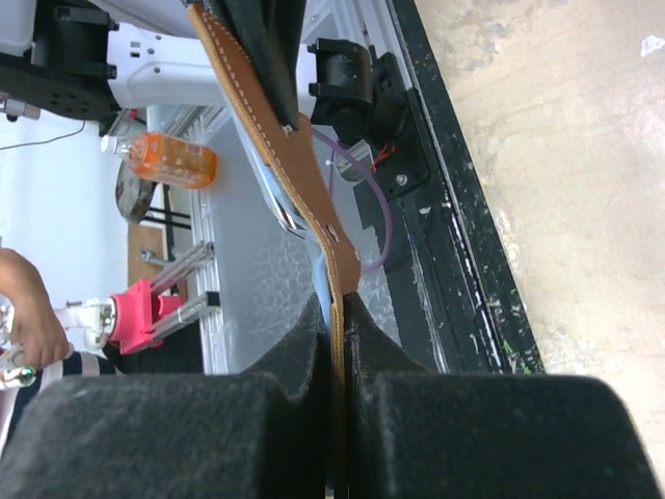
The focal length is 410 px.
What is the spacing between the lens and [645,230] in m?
0.34

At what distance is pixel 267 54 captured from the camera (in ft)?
0.50

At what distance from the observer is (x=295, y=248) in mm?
648

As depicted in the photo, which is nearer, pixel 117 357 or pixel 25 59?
pixel 25 59

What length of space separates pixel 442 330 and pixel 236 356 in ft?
1.38

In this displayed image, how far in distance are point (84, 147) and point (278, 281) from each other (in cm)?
258.0

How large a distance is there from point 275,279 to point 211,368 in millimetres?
257

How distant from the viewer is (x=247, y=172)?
0.77 metres

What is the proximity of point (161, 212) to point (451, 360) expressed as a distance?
1.60 m

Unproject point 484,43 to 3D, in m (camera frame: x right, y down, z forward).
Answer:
(0.166, -0.242, 0.461)

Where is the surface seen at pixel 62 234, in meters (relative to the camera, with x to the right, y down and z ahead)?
(-1.631, -0.121, 2.378)

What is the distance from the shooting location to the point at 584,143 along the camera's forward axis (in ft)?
1.24

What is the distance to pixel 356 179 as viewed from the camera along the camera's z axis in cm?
56.7

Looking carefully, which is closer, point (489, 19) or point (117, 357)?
point (489, 19)

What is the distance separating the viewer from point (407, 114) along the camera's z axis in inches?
20.30

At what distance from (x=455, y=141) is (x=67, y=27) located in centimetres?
39.8

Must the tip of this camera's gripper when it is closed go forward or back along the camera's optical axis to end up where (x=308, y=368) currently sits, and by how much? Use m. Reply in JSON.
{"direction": "back", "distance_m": 0.071}

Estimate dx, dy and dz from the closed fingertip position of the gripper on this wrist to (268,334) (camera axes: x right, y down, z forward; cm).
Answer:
(-11.6, 11.5, 52.4)

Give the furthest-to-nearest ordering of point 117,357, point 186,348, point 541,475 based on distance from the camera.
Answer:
1. point 117,357
2. point 186,348
3. point 541,475

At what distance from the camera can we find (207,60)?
1.295ft

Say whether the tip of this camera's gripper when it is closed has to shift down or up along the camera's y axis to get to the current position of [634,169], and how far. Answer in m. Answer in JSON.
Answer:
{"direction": "up", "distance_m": 0.089}

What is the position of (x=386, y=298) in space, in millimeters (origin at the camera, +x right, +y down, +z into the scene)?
(59, 55, 515)

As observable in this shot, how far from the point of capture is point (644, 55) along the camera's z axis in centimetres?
35.1

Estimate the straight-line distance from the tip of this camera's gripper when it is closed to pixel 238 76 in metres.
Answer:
0.08

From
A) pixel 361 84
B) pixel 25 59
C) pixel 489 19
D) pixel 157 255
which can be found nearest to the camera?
pixel 25 59

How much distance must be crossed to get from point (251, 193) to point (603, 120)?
55.7 cm

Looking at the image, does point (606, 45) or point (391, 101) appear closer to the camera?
point (606, 45)
